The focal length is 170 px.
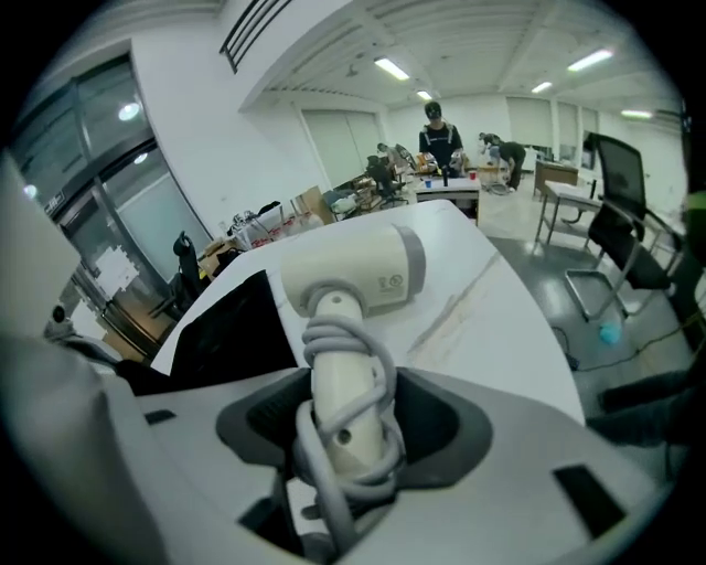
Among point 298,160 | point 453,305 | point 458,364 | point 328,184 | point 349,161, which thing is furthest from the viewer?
point 349,161

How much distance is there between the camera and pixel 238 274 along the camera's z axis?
397 millimetres

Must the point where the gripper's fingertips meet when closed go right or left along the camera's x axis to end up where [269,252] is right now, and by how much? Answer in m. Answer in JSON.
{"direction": "left", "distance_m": 0.230}

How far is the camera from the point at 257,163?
6.339 feet

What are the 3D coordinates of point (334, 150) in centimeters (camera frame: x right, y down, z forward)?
(-43.9, -299.4, 309.9)

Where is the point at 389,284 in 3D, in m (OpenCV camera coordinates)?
(0.030, -0.001, 0.142)

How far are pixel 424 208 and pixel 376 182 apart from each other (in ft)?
11.007

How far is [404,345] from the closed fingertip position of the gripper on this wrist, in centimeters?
5.5

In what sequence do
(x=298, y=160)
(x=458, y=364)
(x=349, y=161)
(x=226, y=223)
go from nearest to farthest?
(x=458, y=364), (x=226, y=223), (x=298, y=160), (x=349, y=161)

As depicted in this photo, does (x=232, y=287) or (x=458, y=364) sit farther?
(x=232, y=287)

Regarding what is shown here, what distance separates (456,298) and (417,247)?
6.4cm

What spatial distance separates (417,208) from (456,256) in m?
0.201

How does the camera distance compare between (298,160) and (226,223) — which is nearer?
(226,223)

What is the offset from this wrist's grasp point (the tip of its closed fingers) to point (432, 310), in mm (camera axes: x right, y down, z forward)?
(81, -29, 41)

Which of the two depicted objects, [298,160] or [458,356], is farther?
[298,160]

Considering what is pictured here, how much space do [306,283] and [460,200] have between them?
1944mm

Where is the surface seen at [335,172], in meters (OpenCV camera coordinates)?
(-0.416, -2.513, 3.292)

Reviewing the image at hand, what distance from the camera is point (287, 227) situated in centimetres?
201.1

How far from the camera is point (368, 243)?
0.141m

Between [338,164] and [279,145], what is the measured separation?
153.6cm

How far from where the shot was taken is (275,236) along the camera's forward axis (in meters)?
1.923

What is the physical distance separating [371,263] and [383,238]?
26 mm

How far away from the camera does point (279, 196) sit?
234.8cm

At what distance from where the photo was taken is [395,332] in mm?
144

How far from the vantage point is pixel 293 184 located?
2.491m

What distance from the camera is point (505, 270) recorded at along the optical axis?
0.484 feet
